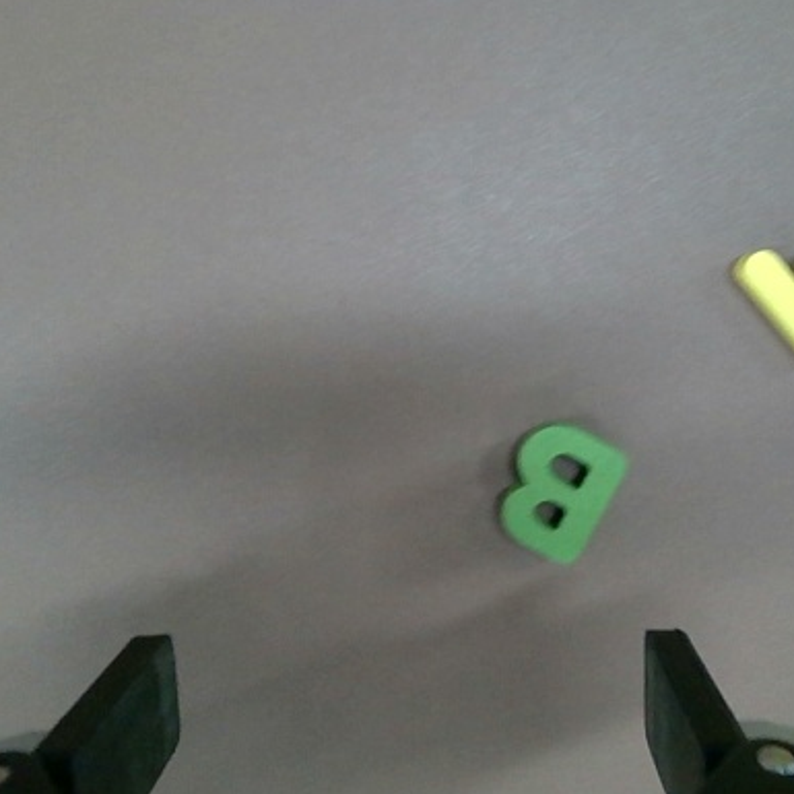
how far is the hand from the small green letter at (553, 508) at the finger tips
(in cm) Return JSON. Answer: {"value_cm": 5.1}
